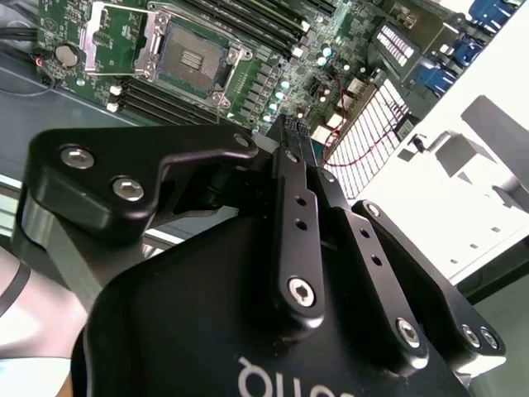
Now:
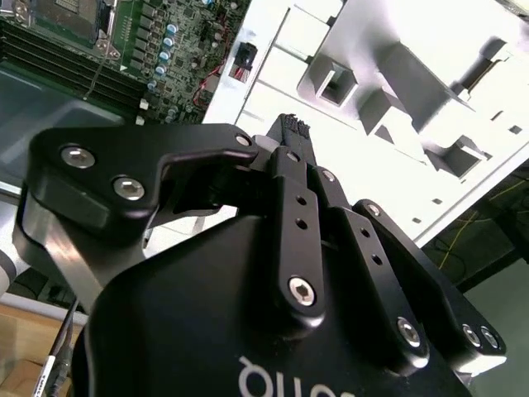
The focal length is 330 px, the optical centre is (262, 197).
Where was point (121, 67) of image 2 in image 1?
[229, 114]
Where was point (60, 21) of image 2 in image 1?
[182, 76]
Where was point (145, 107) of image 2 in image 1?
hidden
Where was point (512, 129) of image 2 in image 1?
out of view
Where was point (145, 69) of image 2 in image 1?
[250, 116]
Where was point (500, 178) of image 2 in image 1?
out of view
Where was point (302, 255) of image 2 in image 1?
on the gripper
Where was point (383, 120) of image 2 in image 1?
[466, 165]
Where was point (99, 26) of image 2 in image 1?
[217, 81]
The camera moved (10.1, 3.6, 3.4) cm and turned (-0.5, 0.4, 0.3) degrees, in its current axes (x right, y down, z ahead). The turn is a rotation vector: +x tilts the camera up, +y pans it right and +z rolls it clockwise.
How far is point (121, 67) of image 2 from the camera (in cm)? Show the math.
Same point in image 1: (229, 114)
Lens distortion: small
Without the rotation = (229, 114) rotated by (0.5, -0.4, -0.3) degrees = (226, 111)
Parallax in x = 226 - 121 = 105 px
Pixels from centre = 226 - 262 = -36 px
Depth = (focal length * move right - pixels from centre * move ahead) / parallax = (330 * 10.1 - (-36) * 3.4) / 105 = (3333 - (-122.4)) / 105 = 3455.4 / 105 = 32.9 cm
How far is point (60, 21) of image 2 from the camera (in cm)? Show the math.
Same point in image 1: (182, 76)
Lens distortion: small
Without the rotation = (182, 76) rotated by (0.5, -0.4, -0.3) degrees = (179, 73)
Parallax in x = 179 - 60 = 119 px
Pixels from centre = 179 - 262 = -83 px
Depth = (focal length * move right - pixels from centre * move ahead) / parallax = (330 * 10.1 - (-83) * 3.4) / 119 = (3333 - (-282.2)) / 119 = 3615.2 / 119 = 30.4 cm
